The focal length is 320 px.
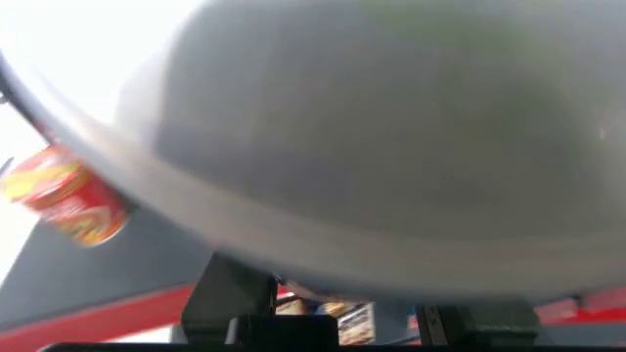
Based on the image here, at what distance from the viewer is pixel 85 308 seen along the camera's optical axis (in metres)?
0.335

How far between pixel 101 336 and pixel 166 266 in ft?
0.313

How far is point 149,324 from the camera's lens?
34.4cm

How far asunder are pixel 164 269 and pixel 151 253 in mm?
33

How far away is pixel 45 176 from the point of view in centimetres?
33.0

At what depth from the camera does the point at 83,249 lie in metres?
0.392

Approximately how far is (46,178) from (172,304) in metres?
0.181

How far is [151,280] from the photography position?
351 mm

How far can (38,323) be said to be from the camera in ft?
1.082

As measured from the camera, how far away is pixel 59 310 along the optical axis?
337 mm

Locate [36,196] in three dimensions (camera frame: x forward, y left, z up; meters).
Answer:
(0.319, 0.276, -0.019)

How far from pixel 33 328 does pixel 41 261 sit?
0.288ft

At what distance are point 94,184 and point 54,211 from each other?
4.6cm

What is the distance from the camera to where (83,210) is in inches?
13.98

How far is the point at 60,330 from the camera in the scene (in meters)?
0.334

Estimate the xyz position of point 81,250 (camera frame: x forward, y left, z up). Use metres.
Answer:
(0.391, 0.284, -0.090)

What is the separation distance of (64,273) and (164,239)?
11.6 cm

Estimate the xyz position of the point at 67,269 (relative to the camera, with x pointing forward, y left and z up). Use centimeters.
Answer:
(37.3, 28.8, -10.7)
